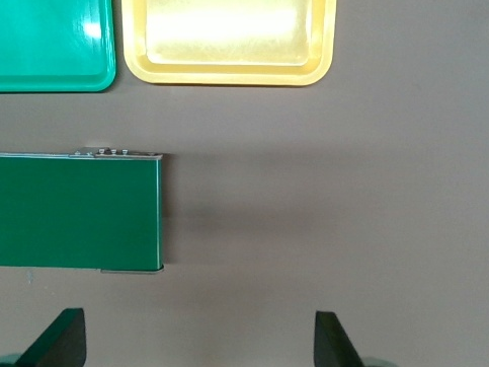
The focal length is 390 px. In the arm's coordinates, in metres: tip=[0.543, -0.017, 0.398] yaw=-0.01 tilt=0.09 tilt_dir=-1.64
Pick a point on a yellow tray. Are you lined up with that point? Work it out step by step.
Yellow tray: at (225, 8)
Going straight down, the gripper lands at: (220, 161)
Offset right in the picture ≈ 0.010 m
Offset up in the picture ≈ 0.203 m
Picture right, in the arm's axes = (cos(yaw), sin(yaw)) = (cos(-0.01), sin(-0.01)) = (1.000, -0.010)
Picture up, in the arm's axes = (-sin(yaw), cos(yaw)) = (0.010, 1.000)
Move = offset right × picture right + offset up × picture up = 0.010 × (1.000, -0.010) + 0.203 × (0.010, 1.000) = (0.012, 0.203) m
Goal = tip + move = (0.543, -0.017) + (0.012, 0.203) = (0.555, 0.186) m
Distance to move = √(0.012² + 0.203²) = 0.203 m
Lined up (within 0.02 m)? 0.203 ≥ 0.02, so no
